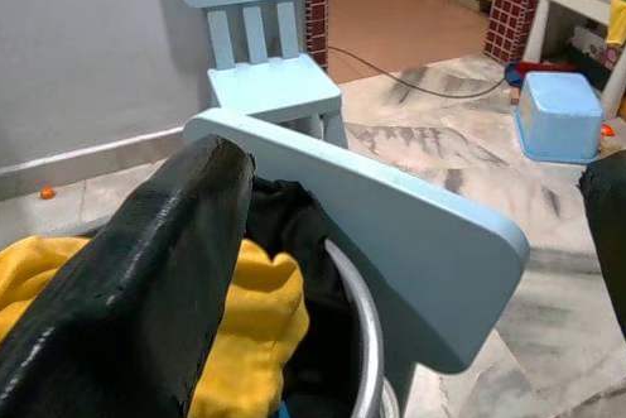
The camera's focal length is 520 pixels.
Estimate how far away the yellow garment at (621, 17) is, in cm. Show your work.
Physical span ≈ 14.6 cm
Opposite edges: (618, 47), (624, 0)
Span in pixels = sqrt((624 - 618)^2 + (47 - 0)^2) = 47 px
Distance = focal length * physical span / span in pixels = 520 * 14.6 / 47 = 161.5 cm
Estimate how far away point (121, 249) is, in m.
0.062
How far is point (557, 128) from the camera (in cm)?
149.7
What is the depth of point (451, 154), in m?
1.548
